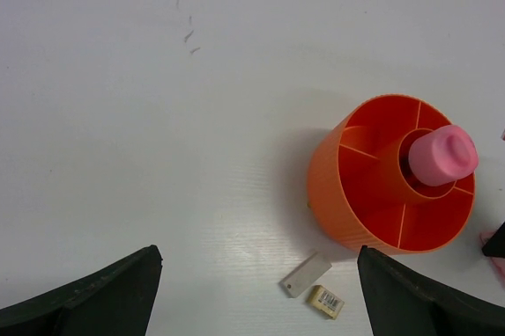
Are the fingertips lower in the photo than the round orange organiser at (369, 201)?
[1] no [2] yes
[2] yes
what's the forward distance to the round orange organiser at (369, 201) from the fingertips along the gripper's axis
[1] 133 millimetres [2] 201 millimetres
[1] 133 millimetres
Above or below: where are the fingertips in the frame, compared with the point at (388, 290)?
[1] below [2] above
[2] above
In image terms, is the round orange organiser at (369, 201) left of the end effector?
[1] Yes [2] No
[2] No
